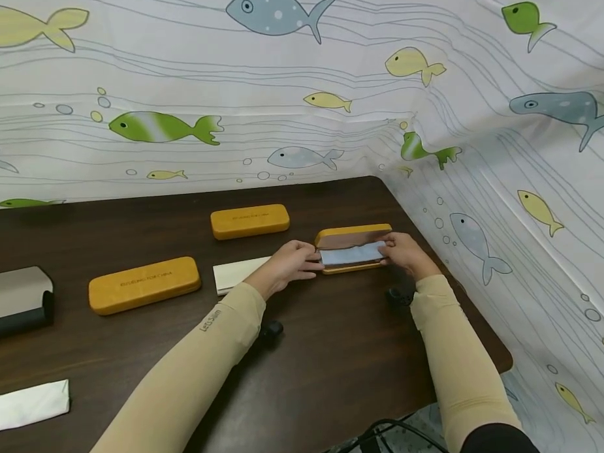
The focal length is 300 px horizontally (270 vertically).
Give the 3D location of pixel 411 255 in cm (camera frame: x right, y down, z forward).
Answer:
(20.1, 5.8, 53.8)

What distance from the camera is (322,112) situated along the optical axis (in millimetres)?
584

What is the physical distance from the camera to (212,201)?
74.2 cm

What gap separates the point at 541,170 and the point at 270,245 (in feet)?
1.679

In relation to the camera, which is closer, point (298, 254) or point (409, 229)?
point (298, 254)

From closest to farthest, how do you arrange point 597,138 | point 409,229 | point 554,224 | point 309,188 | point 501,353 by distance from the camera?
point 597,138, point 554,224, point 501,353, point 409,229, point 309,188

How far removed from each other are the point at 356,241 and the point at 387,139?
0.282m

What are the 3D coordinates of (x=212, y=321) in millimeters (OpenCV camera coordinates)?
(-115, 138, 406)

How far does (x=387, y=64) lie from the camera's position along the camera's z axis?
0.534 meters

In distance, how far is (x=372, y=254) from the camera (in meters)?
0.630

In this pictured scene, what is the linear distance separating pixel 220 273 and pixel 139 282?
0.127 meters

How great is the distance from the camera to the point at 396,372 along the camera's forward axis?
0.503 metres

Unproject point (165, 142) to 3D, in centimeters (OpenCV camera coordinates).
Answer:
(-24.3, -16.6, 56.4)

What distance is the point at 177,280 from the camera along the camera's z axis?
0.536m

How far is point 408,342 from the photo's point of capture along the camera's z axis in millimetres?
545

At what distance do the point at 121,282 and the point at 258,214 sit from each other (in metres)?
0.275

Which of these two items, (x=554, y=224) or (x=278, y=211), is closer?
(x=554, y=224)

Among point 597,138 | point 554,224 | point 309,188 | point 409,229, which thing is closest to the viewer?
point 597,138

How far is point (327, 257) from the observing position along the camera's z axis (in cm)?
61.6

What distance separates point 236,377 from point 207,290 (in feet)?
0.571

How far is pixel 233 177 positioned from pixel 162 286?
0.285 metres

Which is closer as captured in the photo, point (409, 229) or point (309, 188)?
point (409, 229)

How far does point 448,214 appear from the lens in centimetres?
63.2
